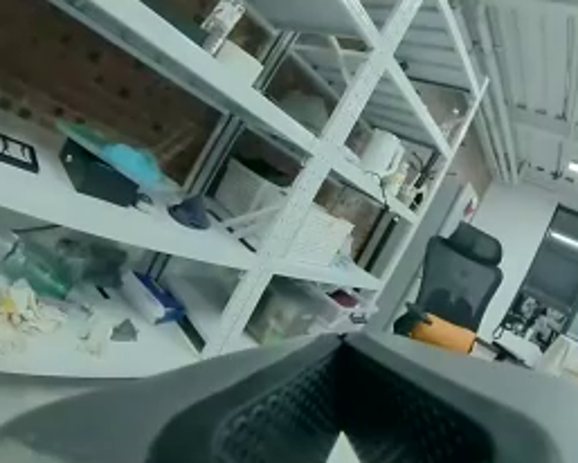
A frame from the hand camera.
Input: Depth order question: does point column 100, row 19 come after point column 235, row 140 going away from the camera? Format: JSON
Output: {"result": false}
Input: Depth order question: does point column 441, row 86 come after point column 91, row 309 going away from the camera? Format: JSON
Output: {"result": true}
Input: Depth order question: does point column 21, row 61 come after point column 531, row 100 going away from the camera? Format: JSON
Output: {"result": false}
